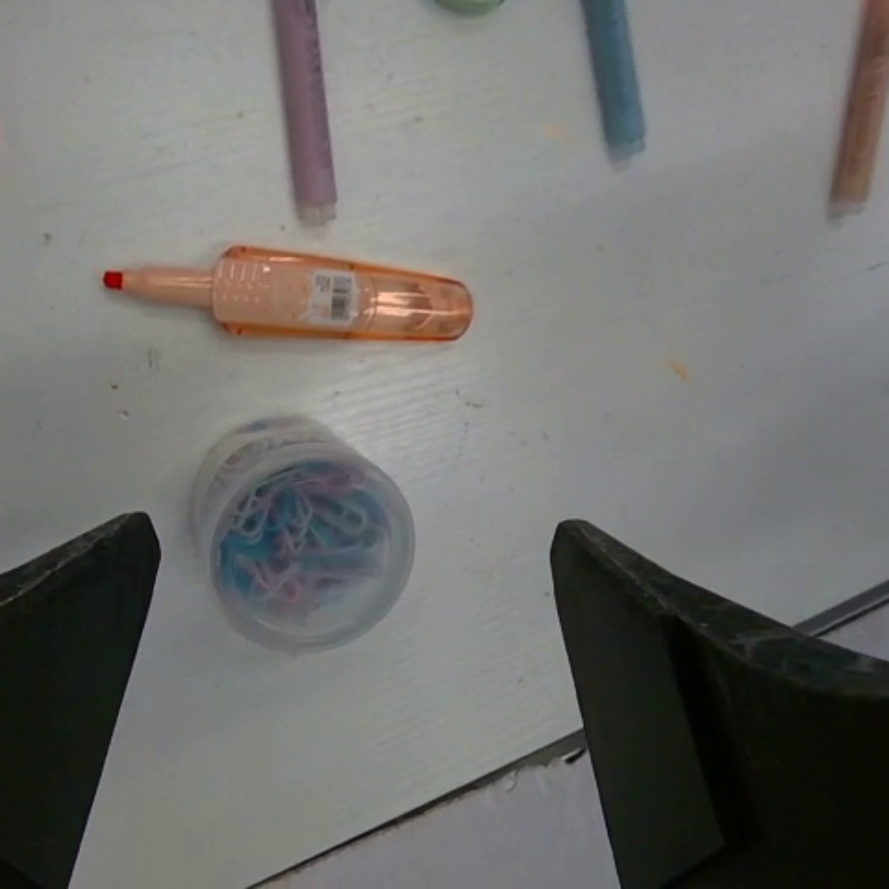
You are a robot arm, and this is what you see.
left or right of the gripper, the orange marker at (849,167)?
right
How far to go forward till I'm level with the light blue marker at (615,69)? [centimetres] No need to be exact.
17 cm
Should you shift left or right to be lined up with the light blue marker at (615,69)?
right
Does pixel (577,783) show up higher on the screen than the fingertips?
no
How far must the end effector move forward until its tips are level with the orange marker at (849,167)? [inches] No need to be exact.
7 in
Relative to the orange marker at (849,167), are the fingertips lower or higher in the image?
lower
